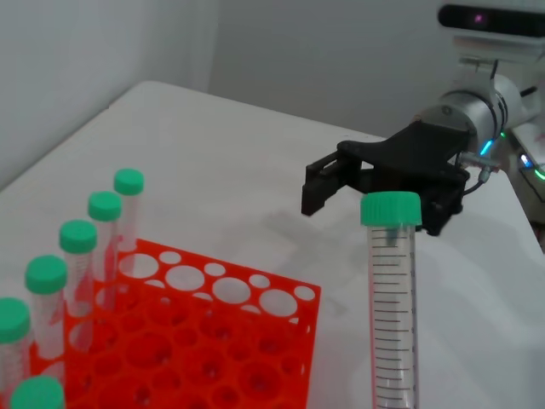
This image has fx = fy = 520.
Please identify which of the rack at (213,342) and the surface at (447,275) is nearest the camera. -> The rack at (213,342) is closest.
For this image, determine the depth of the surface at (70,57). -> Roughly 64.6 centimeters.
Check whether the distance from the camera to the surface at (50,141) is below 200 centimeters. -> Yes
